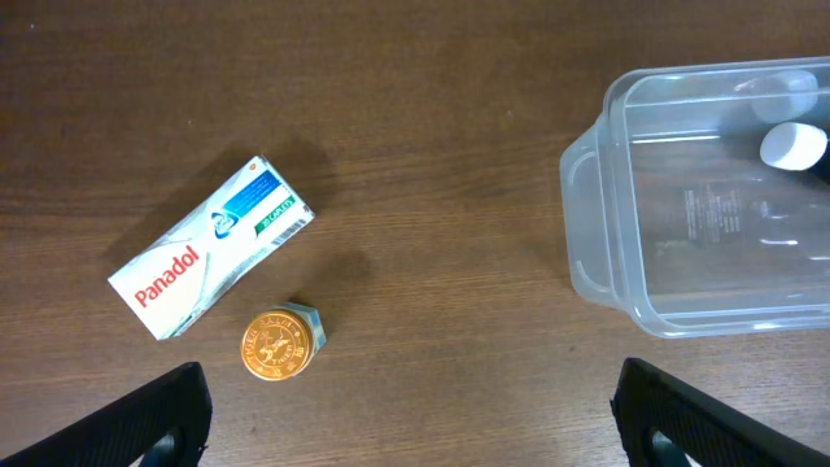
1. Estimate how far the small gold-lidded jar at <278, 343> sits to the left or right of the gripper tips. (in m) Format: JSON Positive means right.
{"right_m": -0.077}
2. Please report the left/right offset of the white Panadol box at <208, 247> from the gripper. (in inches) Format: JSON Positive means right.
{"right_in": -5.0}
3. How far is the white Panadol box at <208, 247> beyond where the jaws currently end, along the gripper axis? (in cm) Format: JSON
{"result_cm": 15.4}
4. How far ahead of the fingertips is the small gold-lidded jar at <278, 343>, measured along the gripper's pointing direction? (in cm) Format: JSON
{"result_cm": 11.3}
